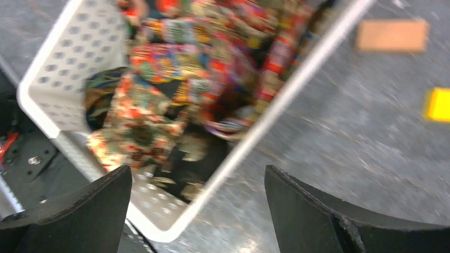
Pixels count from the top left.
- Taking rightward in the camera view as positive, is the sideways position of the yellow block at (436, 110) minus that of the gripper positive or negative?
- positive
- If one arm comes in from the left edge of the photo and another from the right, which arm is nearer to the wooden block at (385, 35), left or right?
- right
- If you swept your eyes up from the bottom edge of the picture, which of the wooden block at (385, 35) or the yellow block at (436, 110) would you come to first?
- the yellow block
